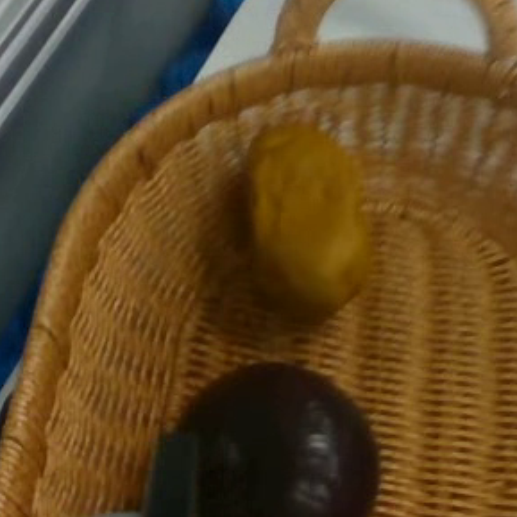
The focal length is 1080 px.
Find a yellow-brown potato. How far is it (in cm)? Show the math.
Position in the image: (306, 185)
Endpoints: (300, 126), (317, 316)
Apparent size = sqrt((317 - 300)^2 + (316 - 126)^2) = 191 px
Actual size: about 8.5 cm
Distance = focal length * actual size / apparent size = 1080 * 8.5 / 191 = 48.1 cm
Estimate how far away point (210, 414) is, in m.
0.38
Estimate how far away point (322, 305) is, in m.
0.45
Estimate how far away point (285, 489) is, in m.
0.36
